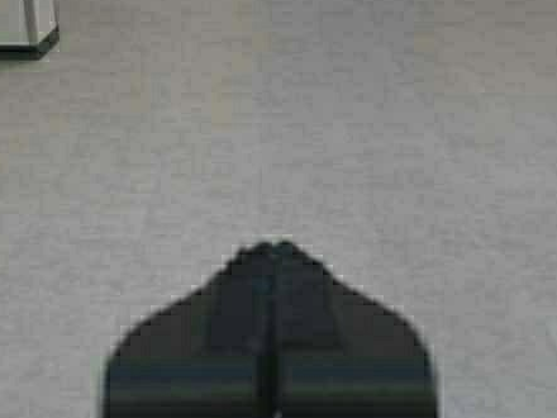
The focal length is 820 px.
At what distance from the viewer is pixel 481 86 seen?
12.431 ft

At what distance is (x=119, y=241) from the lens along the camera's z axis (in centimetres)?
232.2

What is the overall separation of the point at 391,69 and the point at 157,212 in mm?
1944

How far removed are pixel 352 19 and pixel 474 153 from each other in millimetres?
2350

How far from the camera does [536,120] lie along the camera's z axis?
3.329m

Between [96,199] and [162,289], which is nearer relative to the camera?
[162,289]

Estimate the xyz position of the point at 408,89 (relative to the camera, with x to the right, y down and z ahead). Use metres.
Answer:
(0.596, -0.550, 3.724)

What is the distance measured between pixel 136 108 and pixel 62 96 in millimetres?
368

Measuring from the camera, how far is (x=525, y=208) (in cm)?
253.6

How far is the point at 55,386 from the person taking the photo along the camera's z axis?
1710 mm

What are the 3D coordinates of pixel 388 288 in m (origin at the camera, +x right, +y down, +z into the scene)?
(0.281, 0.203, 2.077)

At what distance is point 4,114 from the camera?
333.6cm

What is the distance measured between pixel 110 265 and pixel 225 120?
1227 mm

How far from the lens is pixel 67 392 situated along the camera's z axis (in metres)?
1.694

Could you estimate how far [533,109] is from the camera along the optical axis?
3.466m

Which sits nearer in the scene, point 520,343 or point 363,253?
point 520,343

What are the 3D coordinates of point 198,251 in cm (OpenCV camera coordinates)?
(-22.0, 11.7, 225.8)

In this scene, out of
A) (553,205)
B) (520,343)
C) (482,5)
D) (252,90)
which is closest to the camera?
(520,343)

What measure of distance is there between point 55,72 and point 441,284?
8.148ft

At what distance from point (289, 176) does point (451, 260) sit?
739 mm

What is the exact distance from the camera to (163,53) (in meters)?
4.254

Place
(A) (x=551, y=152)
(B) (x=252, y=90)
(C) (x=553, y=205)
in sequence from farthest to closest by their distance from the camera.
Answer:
(B) (x=252, y=90) → (A) (x=551, y=152) → (C) (x=553, y=205)

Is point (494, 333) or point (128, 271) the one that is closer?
point (494, 333)
